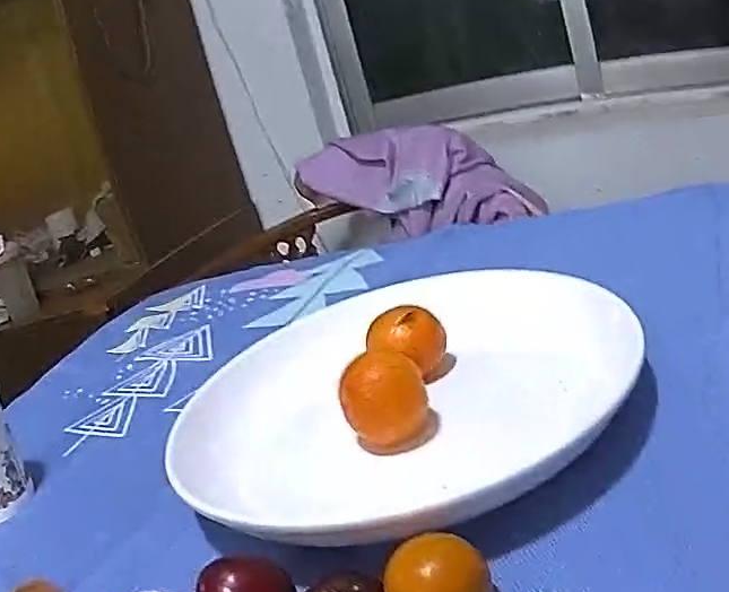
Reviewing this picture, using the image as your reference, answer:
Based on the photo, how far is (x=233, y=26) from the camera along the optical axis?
4.973 feet

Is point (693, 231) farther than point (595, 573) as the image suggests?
Yes

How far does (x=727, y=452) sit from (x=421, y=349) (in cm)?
17.9

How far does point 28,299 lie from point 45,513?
1122 millimetres

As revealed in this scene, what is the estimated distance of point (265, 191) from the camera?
1.664m

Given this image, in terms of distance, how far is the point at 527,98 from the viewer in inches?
58.61

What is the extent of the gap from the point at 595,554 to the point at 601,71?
1346 mm

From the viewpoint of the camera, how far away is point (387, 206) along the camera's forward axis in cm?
124.2

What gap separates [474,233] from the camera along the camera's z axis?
63.3 cm

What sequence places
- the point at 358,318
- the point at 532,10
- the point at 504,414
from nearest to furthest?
the point at 504,414, the point at 358,318, the point at 532,10

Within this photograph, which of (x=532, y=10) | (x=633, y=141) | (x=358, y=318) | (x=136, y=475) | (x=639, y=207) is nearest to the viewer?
(x=136, y=475)

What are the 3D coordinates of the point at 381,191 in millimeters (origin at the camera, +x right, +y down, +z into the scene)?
(27, -188, 1246)

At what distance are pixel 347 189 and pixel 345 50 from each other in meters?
0.505

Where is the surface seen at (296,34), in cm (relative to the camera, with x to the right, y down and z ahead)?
(-16.6, -59.4, 149.9)

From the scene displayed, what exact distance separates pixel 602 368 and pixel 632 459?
0.060 m

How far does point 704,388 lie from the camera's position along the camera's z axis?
0.320 m

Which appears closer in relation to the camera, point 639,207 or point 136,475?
point 136,475

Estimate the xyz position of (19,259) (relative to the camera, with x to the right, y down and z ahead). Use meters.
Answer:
(-0.751, -0.106, 1.387)

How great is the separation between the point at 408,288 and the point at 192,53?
1.243m

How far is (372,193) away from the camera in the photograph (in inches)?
49.40

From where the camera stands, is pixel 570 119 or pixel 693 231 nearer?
pixel 693 231

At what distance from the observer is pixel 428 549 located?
0.743 ft

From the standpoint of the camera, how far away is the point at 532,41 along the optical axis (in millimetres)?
1446
